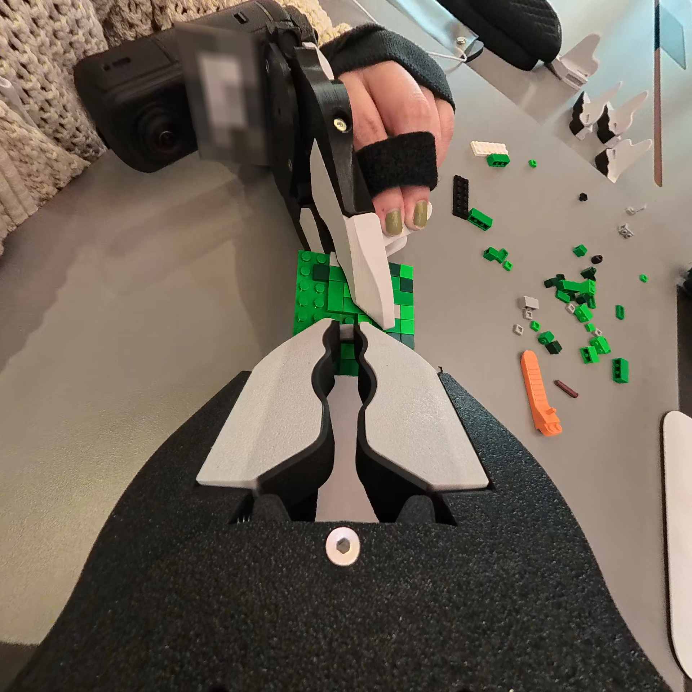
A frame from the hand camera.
Compute the depth of the surface at (666, 182) in camera coordinates.
1) 1.102 meters 2) 0.517 meters
-> 2
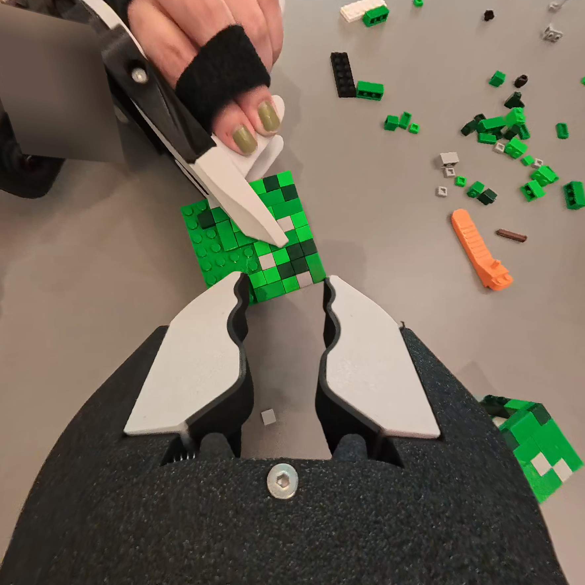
Compute the depth of the surface at (71, 327) in camera coordinates.
1) 0.172 meters 2) 0.090 meters
-> 1
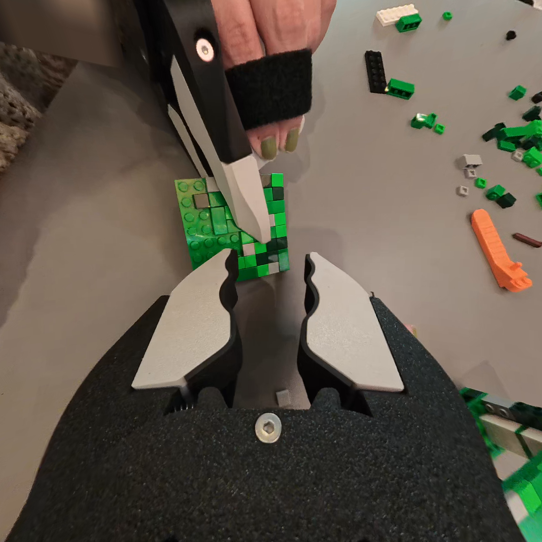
Compute the depth of the surface at (194, 11) in camera coordinates.
1) 0.073 meters 2) 0.131 meters
-> 1
